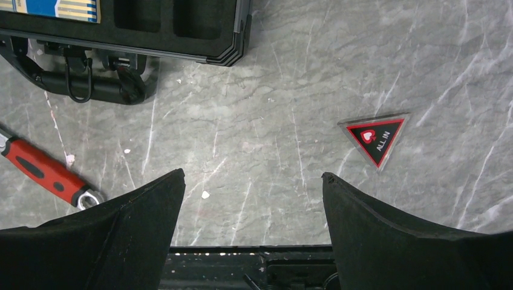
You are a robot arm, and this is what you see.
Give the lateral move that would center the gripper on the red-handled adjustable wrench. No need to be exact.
27cm to the left
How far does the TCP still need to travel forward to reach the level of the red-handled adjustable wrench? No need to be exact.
10cm
